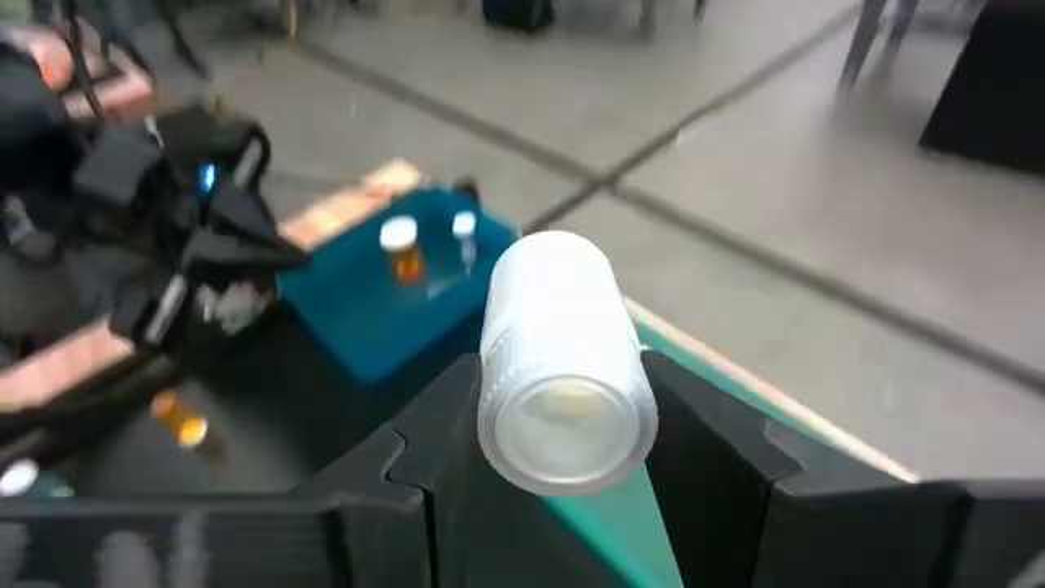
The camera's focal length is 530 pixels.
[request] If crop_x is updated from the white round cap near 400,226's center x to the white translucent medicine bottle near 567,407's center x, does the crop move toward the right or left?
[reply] right
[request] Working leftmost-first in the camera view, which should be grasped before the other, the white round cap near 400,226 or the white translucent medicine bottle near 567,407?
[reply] the white round cap
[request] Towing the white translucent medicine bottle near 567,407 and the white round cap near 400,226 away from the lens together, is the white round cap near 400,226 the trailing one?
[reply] no
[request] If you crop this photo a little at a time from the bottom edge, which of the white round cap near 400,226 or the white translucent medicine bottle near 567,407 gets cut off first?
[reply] the white translucent medicine bottle
